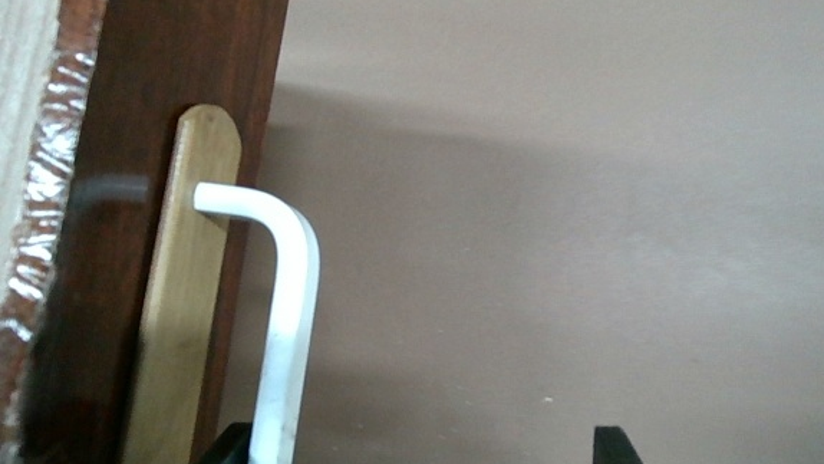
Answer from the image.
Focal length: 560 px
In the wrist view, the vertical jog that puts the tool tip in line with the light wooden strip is 5 cm up.
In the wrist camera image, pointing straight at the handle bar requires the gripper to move up.
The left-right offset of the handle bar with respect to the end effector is 4 cm left.
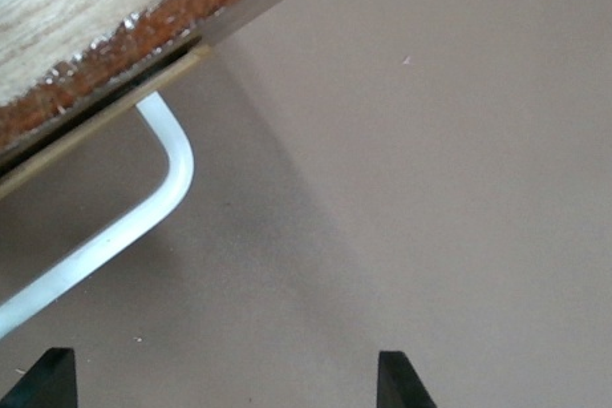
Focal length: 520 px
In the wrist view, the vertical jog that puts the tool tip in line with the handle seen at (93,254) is 4 cm up.
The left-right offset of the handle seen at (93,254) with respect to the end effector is 4 cm left.
